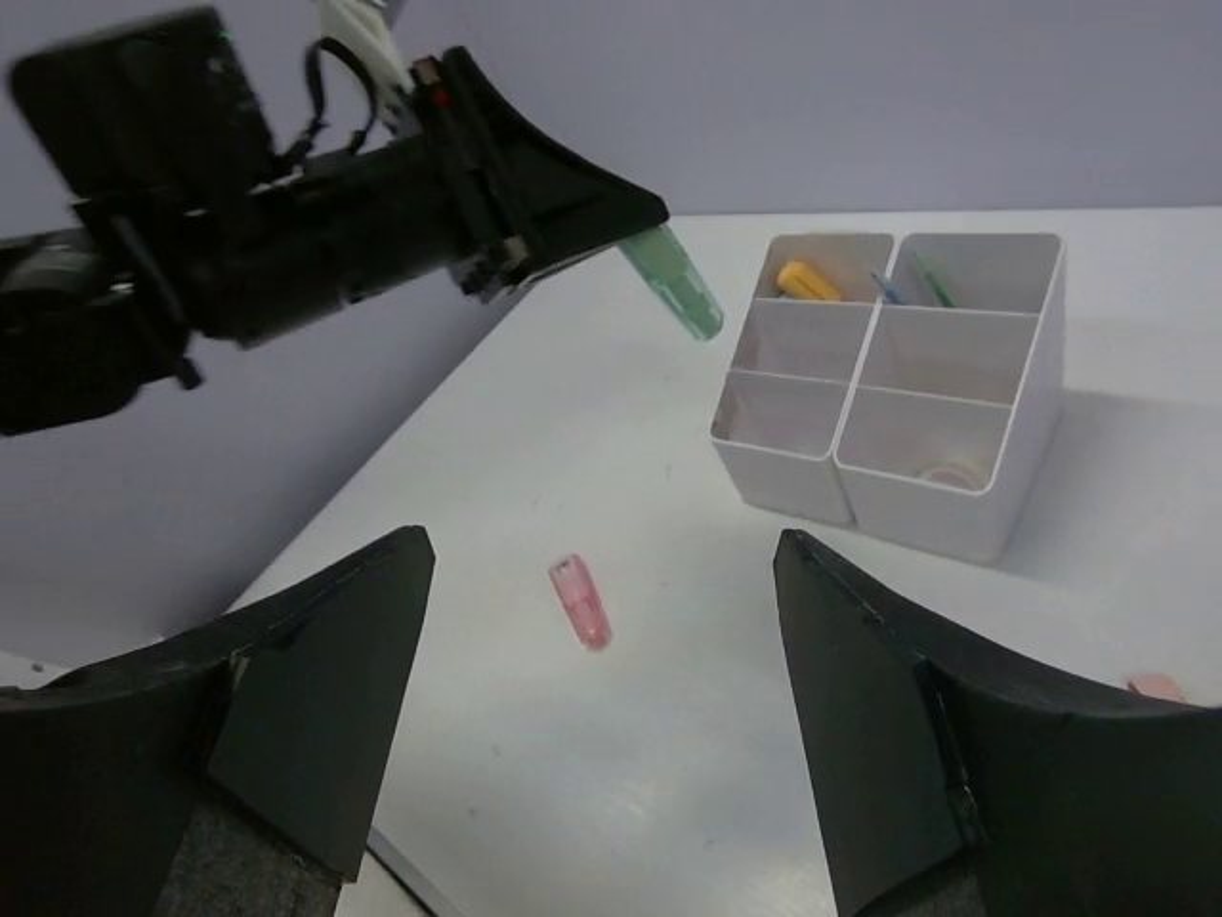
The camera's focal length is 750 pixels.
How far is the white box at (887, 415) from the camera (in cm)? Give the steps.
True size ≈ 18.7 cm
Edge pixels: (859, 524), (934, 235)
Apparent size = √((934 - 859)² + (524 - 235)²) = 299 px
Depth = focal length × true size / apparent size = 750 × 18.7 / 299 = 46.9 cm
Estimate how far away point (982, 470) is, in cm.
43.9
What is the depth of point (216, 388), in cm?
74.2
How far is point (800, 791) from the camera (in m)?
0.402
